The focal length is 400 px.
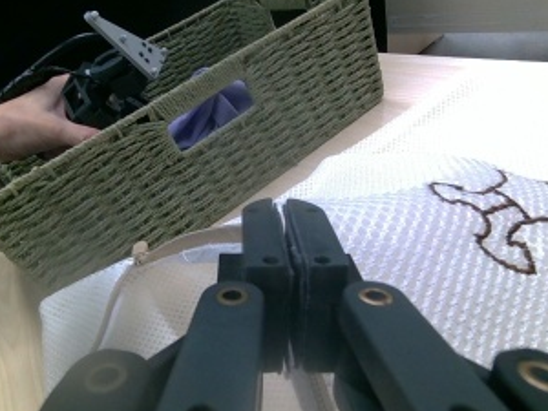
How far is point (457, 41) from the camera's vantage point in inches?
53.82

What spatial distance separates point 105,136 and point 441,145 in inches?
10.41

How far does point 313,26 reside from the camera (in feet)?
1.16

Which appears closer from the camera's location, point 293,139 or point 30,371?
point 30,371

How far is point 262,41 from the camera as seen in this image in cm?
33.1

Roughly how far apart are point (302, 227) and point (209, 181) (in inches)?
10.09

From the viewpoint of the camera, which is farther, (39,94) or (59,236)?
(39,94)

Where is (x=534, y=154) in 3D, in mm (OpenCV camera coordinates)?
(183, -36, 294)

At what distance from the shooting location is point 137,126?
295mm

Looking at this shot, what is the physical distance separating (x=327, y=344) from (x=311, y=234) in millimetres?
24

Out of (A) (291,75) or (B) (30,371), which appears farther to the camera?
(A) (291,75)

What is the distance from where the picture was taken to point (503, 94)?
14.21 inches

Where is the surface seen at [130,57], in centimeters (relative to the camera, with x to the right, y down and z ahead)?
(-12.1, -12.5, 32.6)

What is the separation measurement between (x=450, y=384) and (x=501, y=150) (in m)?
0.30

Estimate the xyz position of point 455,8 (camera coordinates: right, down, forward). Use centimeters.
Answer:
(57.1, -62.4, 129.6)

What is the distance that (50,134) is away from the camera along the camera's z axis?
1.126ft

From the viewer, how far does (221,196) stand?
1.164 feet

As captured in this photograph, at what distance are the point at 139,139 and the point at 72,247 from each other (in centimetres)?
9.8

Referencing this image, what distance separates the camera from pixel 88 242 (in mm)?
300

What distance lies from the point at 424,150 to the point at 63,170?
0.923ft

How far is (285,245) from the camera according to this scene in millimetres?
92
